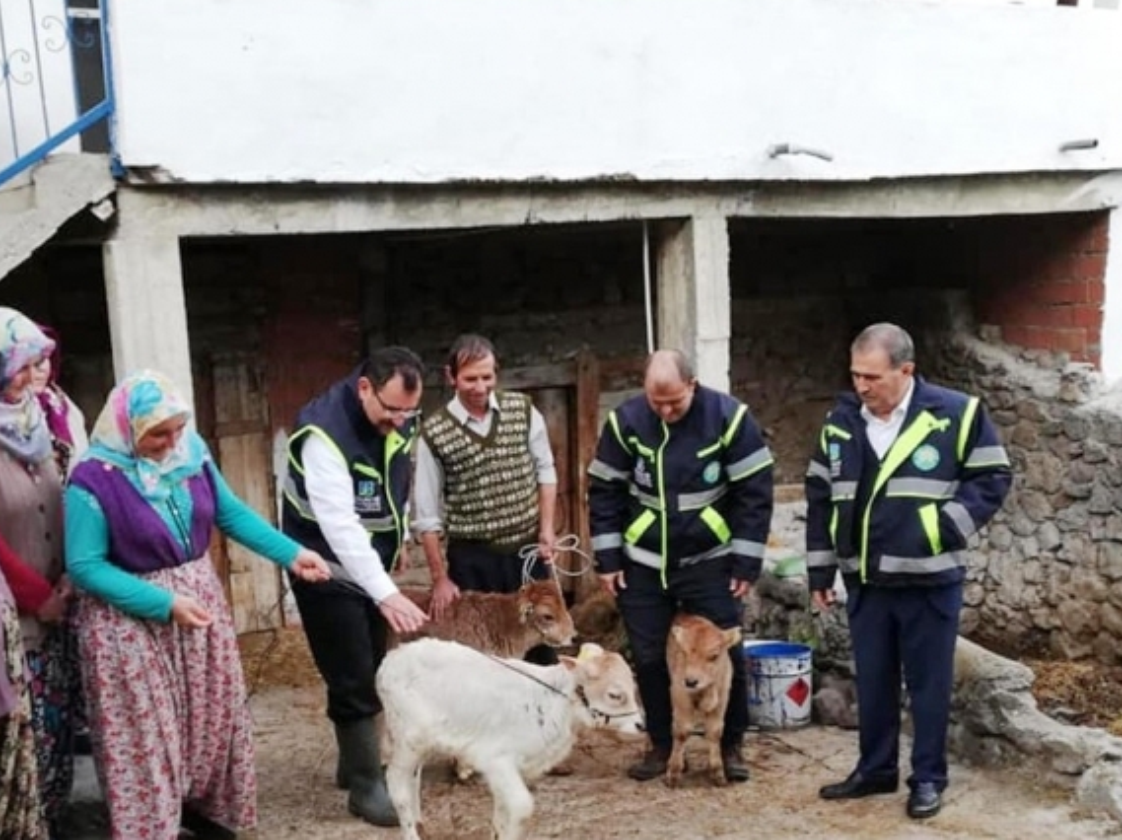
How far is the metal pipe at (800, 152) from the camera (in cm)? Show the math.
Endpoints: (767, 152), (833, 155)
Physical span ≈ 35.6 cm
Span in the image = √((833 - 767)² + (155 - 152)²) = 66 px
Focal length ≈ 1170 px
Depth = focal length × physical span / span in the image = 1170 × 35.6 / 66 = 631.1 cm
